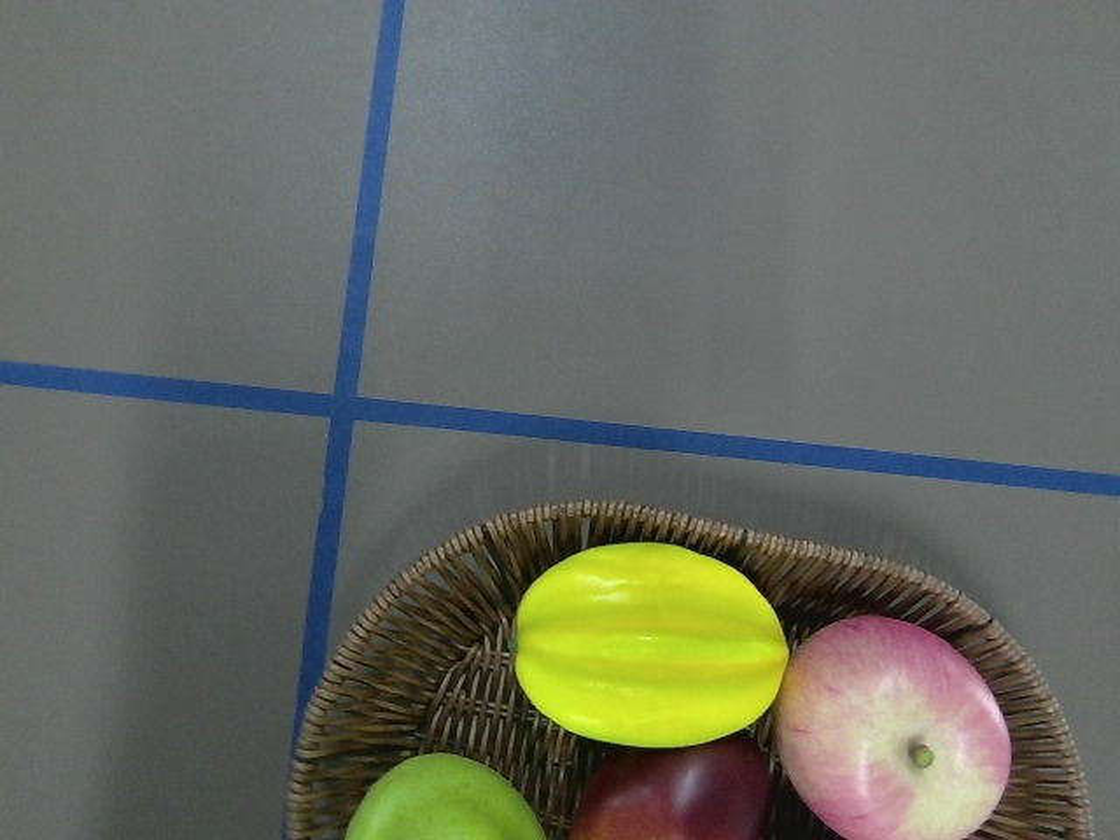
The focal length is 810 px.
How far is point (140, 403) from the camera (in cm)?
34.5
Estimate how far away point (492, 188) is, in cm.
36.6
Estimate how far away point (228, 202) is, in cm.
35.6
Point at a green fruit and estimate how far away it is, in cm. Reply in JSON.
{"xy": [441, 805], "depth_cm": 27.9}
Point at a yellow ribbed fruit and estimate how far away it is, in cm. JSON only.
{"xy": [648, 641], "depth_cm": 28.8}
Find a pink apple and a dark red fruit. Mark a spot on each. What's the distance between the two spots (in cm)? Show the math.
Pink apple: at (891, 727), depth ≈ 27.8 cm
Dark red fruit: at (672, 798), depth ≈ 28.9 cm
Gap across the image ≈ 8.0 cm
Depth gap = 28.9 - 27.8 = 1.1 cm
Straight-line distance = sqrt(gap across the image^2 + depth gap^2) = sqrt(8.0^2 + 1.1^2) = 8.1 cm
